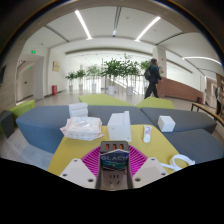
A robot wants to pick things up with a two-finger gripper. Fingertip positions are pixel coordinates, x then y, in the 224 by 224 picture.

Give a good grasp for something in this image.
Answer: [[141, 132], [152, 134]]

